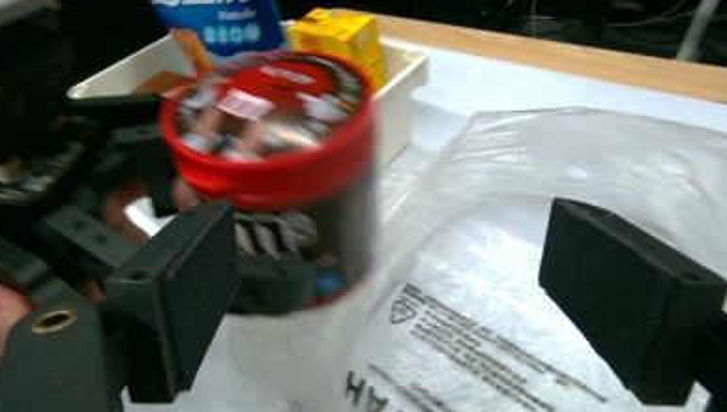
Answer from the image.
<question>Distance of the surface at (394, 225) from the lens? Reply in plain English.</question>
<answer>Measured from the camera, the surface at (394, 225) is 0.257 metres away.</answer>
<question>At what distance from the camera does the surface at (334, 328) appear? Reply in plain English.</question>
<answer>The depth of the surface at (334, 328) is 0.239 metres.</answer>
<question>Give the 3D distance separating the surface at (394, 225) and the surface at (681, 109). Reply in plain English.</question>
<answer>Between the surface at (394, 225) and the surface at (681, 109), the distance is 0.285 metres.</answer>
